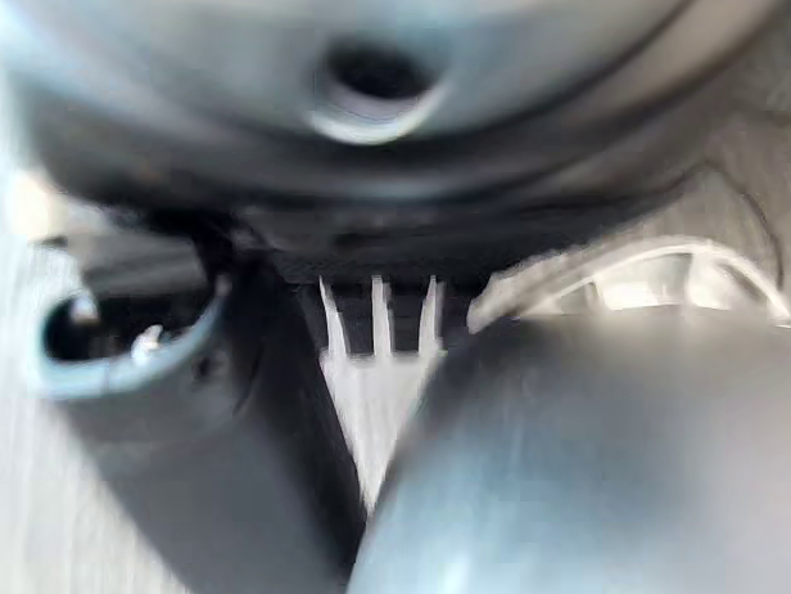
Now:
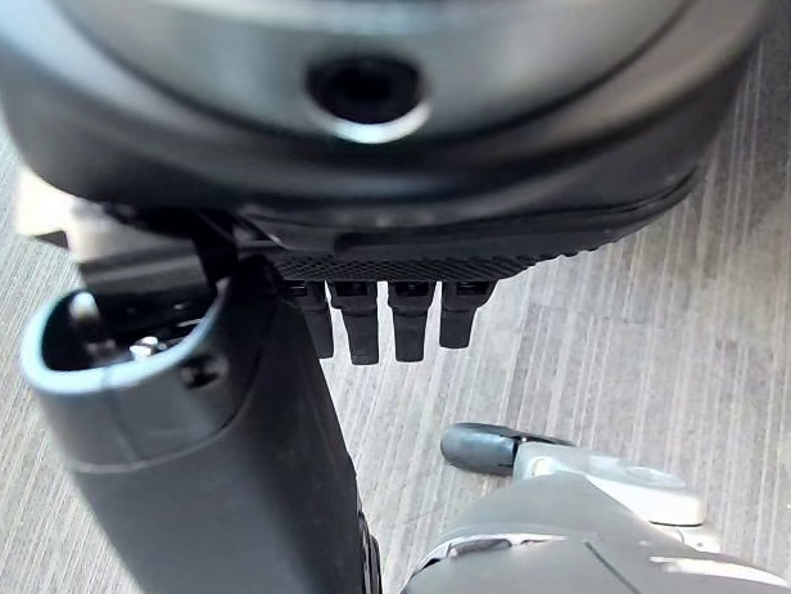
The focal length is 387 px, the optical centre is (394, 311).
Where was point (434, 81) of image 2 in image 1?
moved
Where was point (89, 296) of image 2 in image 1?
on the gripper
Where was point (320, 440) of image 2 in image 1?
on the gripper
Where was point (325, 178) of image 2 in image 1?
on the gripper
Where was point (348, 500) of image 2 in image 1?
on the gripper
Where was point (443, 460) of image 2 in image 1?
hidden
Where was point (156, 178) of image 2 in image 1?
on the gripper
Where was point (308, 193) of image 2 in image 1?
on the gripper
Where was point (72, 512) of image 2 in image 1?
out of view
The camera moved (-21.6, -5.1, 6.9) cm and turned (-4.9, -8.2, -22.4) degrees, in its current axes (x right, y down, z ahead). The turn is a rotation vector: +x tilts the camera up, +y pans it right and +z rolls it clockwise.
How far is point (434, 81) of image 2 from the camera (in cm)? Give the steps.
In image 1: it moved, so can't triangulate
Depth by eye ≈ 4.4 cm
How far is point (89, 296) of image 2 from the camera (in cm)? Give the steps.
In image 1: it moves with the camera, so can't triangulate
Depth by eye ≈ 5.4 cm
